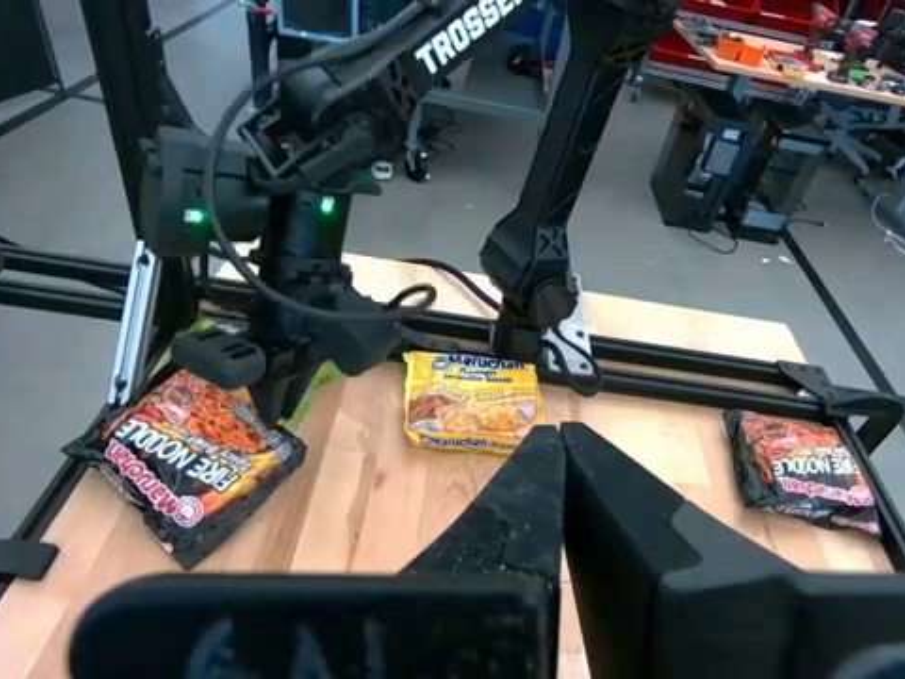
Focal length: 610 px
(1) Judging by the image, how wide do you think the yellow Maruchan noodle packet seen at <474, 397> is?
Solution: Close to 131 mm.
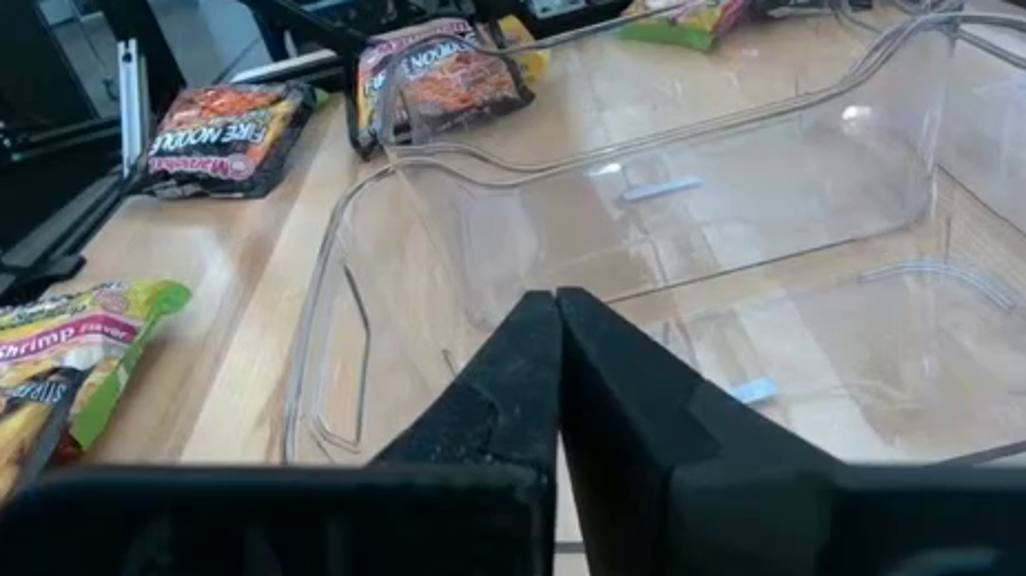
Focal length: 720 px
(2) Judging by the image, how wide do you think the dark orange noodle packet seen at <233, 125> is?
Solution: Close to 121 mm.
